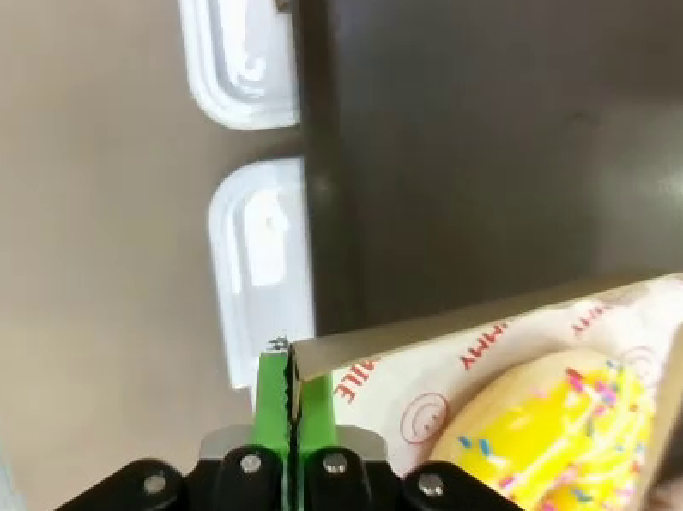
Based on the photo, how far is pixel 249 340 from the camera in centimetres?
49.0

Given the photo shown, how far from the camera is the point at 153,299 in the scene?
490mm

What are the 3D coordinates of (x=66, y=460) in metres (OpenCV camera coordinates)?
(-0.254, 0.196, 0.524)

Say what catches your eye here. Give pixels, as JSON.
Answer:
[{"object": "yellow-iced donut", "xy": [560, 441]}]

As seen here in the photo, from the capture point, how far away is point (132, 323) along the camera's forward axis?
1.622ft

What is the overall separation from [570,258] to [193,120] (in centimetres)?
28.8

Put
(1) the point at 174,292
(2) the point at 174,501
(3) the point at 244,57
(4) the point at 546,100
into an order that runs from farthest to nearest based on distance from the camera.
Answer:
1. (1) the point at 174,292
2. (3) the point at 244,57
3. (4) the point at 546,100
4. (2) the point at 174,501

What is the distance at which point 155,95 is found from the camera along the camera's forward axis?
44.5 cm

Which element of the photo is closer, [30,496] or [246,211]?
[246,211]

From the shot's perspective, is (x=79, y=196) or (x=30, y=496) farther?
(x=30, y=496)

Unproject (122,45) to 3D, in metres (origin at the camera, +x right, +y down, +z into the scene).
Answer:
(-0.163, -0.159, 0.431)

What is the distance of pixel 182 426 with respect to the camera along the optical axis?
1.725 feet

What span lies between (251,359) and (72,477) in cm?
22.6

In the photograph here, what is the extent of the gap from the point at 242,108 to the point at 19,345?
284 millimetres

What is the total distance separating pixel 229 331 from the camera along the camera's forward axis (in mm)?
479

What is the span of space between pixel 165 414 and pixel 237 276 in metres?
0.153

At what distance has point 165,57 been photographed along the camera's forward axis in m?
0.438

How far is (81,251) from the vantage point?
0.472m
